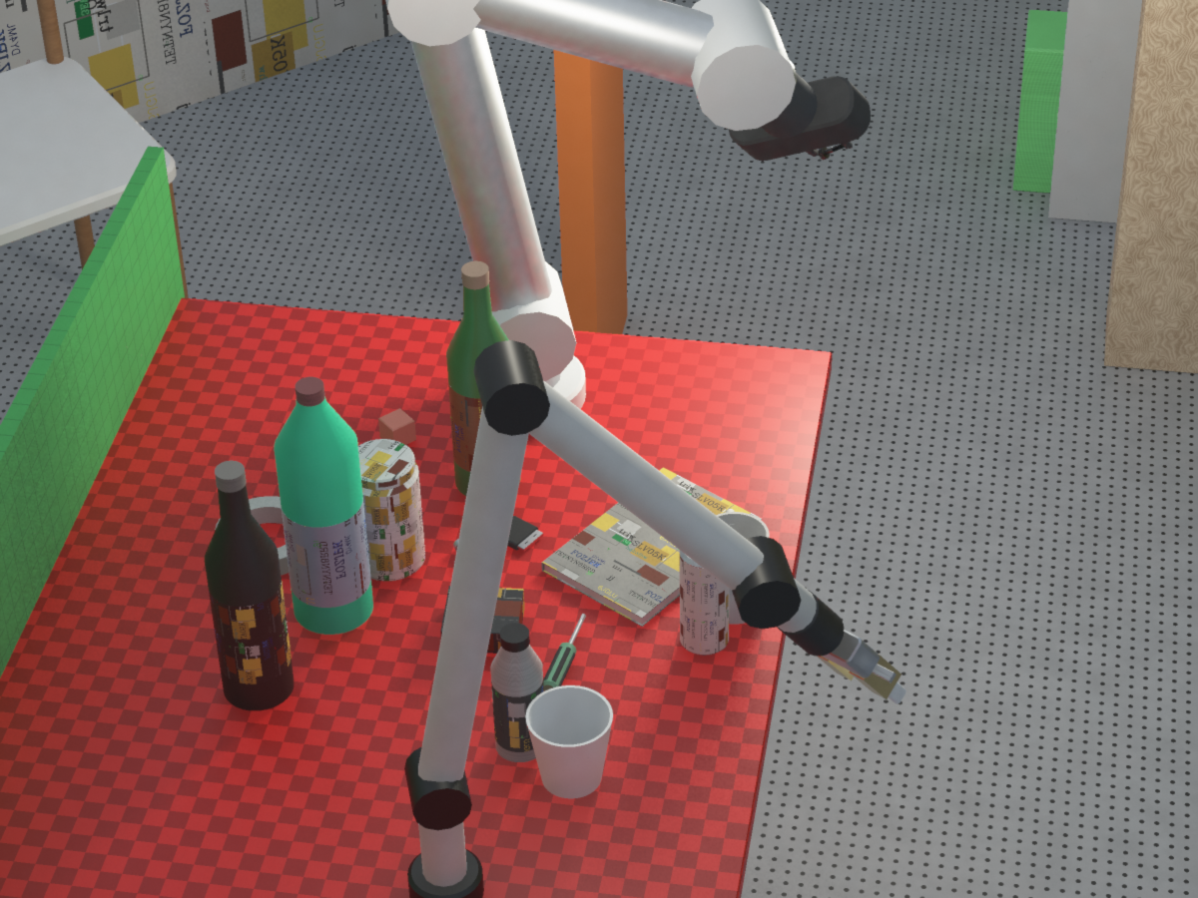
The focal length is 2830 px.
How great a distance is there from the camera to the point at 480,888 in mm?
2774

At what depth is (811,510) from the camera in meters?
4.377

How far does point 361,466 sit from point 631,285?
181.4 cm

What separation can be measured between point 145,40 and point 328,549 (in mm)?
2399

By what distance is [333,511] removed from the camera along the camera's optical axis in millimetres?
2986

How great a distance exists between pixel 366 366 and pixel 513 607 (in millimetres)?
512

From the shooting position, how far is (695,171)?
5114 mm

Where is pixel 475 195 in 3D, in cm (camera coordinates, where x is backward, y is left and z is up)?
(-317.0, 13.8, 28.5)

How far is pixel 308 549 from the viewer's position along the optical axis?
301.8 centimetres

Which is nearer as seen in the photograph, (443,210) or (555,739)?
(555,739)

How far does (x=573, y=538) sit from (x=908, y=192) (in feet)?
6.648

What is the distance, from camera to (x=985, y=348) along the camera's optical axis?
15.375ft

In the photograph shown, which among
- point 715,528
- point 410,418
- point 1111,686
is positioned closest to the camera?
point 715,528

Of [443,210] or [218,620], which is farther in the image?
[443,210]

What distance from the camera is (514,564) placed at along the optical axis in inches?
125.07

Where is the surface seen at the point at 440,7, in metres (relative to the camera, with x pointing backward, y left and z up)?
(-2.991, 0.167, 0.467)

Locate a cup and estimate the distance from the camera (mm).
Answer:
[570, 738], 2927 mm

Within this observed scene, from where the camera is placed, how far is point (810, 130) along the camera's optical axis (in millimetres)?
3130

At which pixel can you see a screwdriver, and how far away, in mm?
[562, 661], 3023 mm
